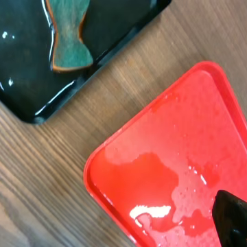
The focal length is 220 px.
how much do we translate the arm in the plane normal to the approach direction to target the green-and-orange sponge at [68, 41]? left: 4.0 cm, up: 4.3 cm
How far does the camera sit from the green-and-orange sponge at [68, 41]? about 26.8 cm
